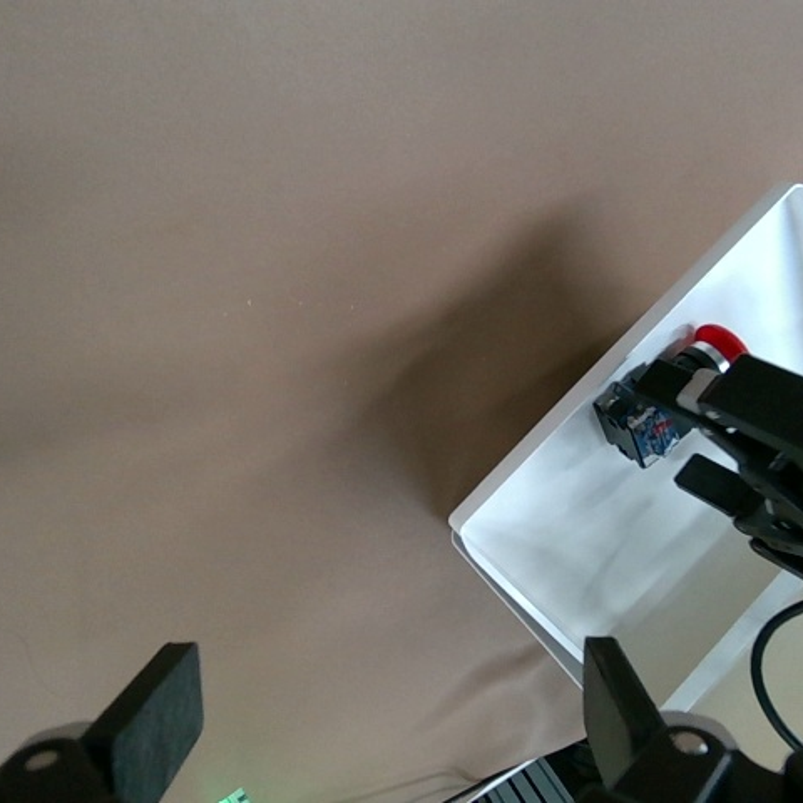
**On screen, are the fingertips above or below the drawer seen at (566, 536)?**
below

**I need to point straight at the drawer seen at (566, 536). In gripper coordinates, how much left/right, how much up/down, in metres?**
right by 0.086 metres and down by 0.032 metres

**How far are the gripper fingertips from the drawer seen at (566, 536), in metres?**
about 0.234 metres

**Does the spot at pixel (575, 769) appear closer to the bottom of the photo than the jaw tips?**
yes

